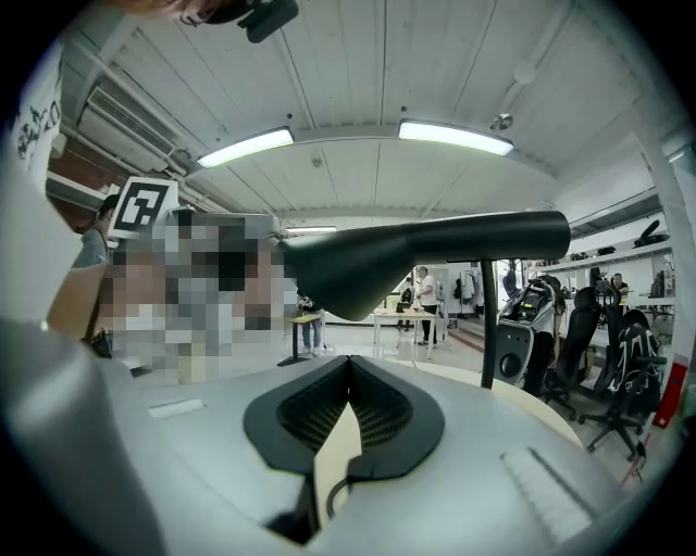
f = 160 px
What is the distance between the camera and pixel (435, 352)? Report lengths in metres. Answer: 2.37 m.
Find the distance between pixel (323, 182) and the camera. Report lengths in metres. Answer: 2.18 m.
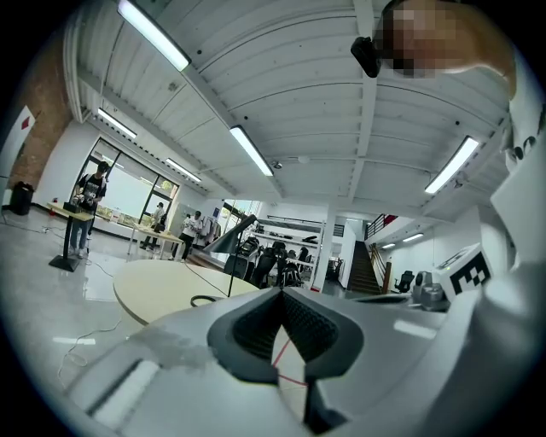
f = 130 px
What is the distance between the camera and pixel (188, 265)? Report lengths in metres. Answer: 0.92 m.
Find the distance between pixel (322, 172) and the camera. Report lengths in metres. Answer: 2.22 m.
